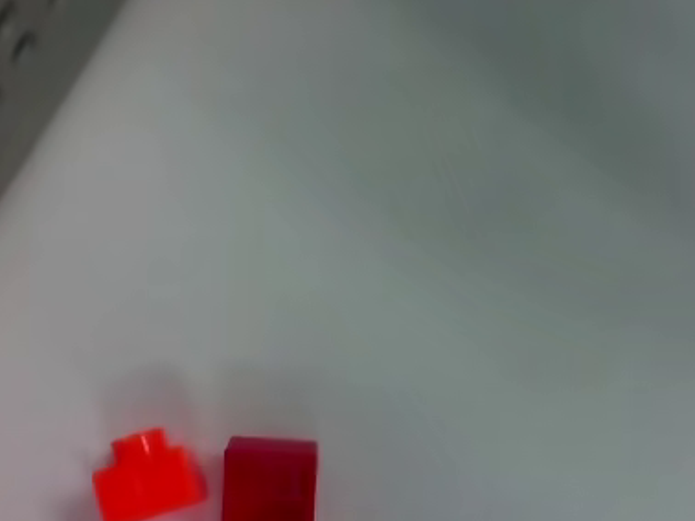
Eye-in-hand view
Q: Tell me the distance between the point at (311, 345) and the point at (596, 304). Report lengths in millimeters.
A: 52 millimetres
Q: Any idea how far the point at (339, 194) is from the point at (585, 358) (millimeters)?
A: 53 millimetres
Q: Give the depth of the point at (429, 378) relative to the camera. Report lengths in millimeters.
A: 198 millimetres
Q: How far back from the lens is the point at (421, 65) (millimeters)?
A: 208 millimetres
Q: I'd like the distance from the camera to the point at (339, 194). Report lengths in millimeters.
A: 204 millimetres
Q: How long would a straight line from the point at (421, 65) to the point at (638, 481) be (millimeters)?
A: 85 millimetres
